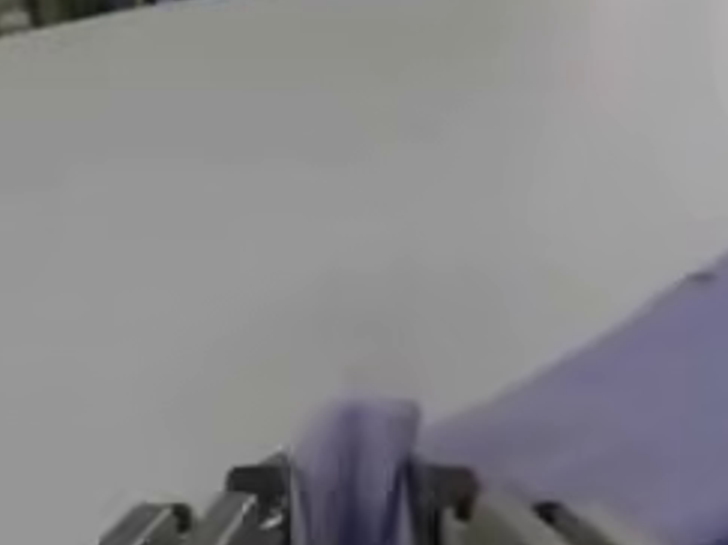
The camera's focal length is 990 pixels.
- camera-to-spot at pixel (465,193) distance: 458 millimetres
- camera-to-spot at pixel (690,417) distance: 341 millimetres
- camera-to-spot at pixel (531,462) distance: 307 millimetres
